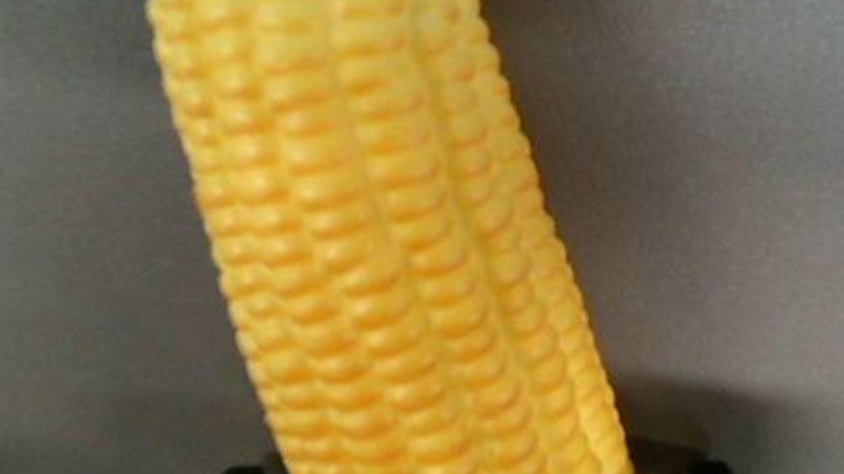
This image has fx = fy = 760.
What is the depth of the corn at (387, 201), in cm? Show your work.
True span ≈ 4.3 cm
Edge pixels: (217, 261), (528, 153)
Span in pixels = √((528 − 217)² + (261 − 153)²) = 329 px
Distance = focal length × true span / span in pixels = 760 × 4.3 / 329 = 9.9 cm
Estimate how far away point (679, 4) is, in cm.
11.1
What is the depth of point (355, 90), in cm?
8.9
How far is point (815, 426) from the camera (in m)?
0.137
